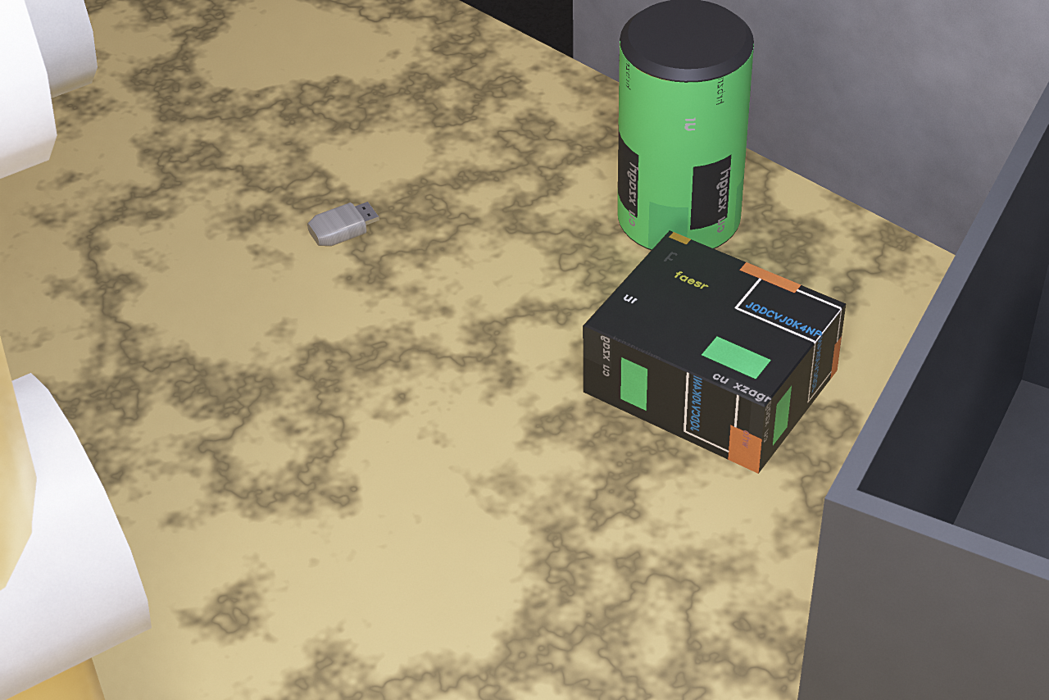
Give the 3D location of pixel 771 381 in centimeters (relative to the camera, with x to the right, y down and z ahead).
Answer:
(11.3, 1.4, 87.1)

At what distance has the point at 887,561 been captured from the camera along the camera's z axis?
60.3 centimetres

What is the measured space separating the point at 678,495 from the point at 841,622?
0.835 ft

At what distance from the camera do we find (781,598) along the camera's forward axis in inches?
33.19

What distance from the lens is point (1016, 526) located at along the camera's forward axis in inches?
34.04

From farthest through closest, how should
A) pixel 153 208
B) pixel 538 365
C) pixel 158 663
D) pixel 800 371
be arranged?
pixel 153 208 > pixel 538 365 > pixel 800 371 > pixel 158 663

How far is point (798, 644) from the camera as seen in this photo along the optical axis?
826 mm

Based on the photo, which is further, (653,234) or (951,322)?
(653,234)

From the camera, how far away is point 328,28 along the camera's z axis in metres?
1.15

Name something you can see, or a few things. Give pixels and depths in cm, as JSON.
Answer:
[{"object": "can", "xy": [683, 122], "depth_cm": 93.3}]

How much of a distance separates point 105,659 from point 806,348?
34.6 cm

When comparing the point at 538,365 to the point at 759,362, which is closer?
the point at 759,362

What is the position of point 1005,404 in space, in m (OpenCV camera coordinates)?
(0.228, 0.026, 0.902)

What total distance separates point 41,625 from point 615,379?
38.2 cm

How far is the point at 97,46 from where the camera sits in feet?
3.75

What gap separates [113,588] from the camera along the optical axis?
59.9 cm

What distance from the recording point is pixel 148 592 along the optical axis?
854 millimetres

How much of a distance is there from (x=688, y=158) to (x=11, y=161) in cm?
55.2
